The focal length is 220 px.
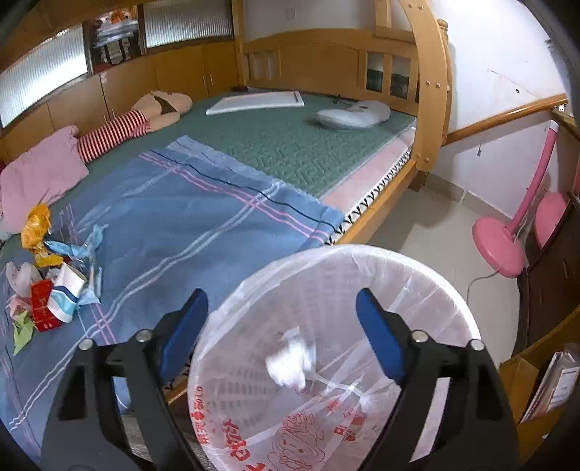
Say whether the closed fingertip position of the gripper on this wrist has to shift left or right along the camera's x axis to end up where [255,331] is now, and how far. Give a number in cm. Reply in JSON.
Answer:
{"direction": "left", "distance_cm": 3.0}

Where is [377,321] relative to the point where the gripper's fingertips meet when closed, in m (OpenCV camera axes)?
(0.043, 0.005, -0.043)

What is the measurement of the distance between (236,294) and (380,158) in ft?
1.716

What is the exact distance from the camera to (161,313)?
0.243 meters

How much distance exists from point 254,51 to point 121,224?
159.0cm

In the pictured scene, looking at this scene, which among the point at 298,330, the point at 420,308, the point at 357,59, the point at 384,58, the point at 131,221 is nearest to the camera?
the point at 420,308

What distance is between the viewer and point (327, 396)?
11.45 inches

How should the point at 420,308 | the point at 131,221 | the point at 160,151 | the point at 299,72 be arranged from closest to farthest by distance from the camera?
the point at 420,308 < the point at 131,221 < the point at 160,151 < the point at 299,72

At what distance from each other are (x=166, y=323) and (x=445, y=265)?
925 millimetres

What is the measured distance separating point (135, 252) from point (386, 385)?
46.7cm

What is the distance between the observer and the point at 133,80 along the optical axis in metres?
0.928

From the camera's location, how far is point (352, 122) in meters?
0.631

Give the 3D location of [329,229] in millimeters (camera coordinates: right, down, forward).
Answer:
(75, -6, 344)

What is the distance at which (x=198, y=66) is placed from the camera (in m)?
1.196

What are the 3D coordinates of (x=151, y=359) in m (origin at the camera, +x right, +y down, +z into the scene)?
(-0.047, 0.046, 0.060)

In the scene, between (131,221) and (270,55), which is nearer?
(131,221)

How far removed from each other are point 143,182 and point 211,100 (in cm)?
110.6

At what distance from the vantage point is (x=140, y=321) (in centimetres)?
23.3

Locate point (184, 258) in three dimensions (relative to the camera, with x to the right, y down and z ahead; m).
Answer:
(-0.145, 0.038, 0.310)

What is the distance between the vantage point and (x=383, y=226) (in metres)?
0.853

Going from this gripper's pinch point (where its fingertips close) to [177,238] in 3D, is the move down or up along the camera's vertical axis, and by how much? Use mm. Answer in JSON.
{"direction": "up", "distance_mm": 26}

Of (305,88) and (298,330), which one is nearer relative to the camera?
(298,330)

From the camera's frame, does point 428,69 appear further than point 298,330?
Yes

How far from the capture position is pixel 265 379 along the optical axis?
28.2cm

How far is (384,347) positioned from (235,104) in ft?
4.123

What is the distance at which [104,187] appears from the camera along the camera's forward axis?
0.519m

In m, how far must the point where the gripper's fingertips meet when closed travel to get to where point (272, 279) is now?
0.098
